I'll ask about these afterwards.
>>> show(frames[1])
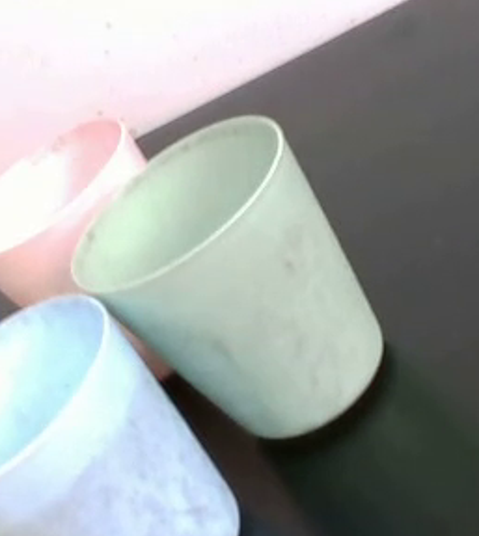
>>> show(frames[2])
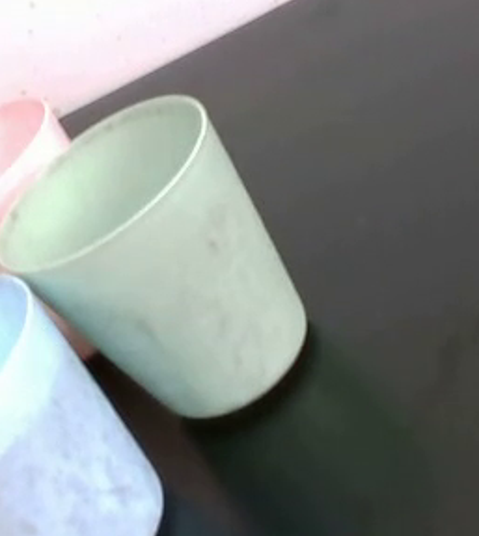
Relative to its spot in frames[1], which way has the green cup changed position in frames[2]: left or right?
Left.
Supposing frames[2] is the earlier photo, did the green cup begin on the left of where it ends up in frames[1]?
Yes.
